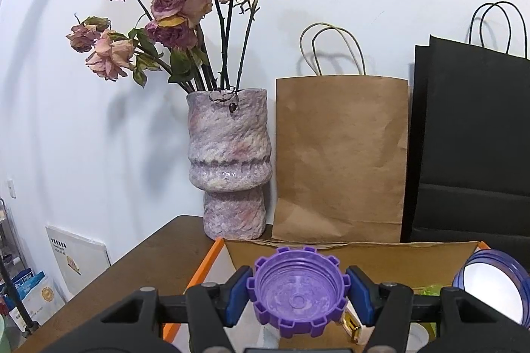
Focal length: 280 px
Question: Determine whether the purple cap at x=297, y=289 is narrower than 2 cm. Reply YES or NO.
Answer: NO

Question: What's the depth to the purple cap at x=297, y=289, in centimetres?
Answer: Roughly 14.5 cm from the viewpoint.

